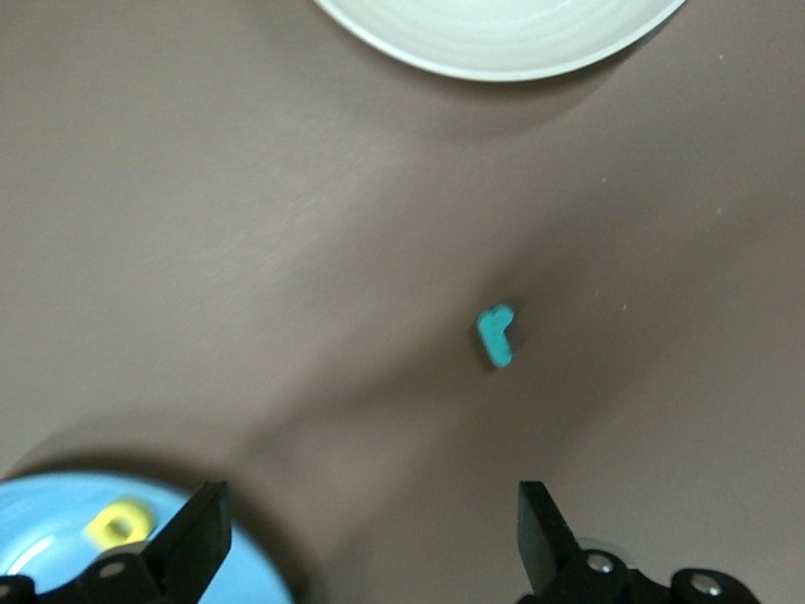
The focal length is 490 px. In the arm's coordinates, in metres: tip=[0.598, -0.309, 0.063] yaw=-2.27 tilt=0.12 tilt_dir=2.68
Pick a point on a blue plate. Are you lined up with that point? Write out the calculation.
Blue plate: at (45, 508)
Where the gripper would land: (380, 406)
Gap right in the picture ≈ -0.156 m
Gap up in the picture ≈ -0.040 m
Picture right, in the arm's axes = (cos(yaw), sin(yaw)) = (cos(-2.27), sin(-2.27)) = (-0.644, -0.765)
Picture up, in the arm's axes = (-sin(yaw), cos(yaw)) = (0.765, -0.644)
Move = gap right * picture right + gap up * picture up = -0.156 * (-0.644, -0.765) + (-0.040) * (0.765, -0.644) = (0.070, 0.145) m
Goal = tip + move = (0.598, -0.309) + (0.070, 0.145) = (0.668, -0.164) m
Distance to move = sqrt(0.070^2 + 0.145^2) = 0.161 m
Lined up (within 0.02 m)? 0.161 >= 0.02, so no
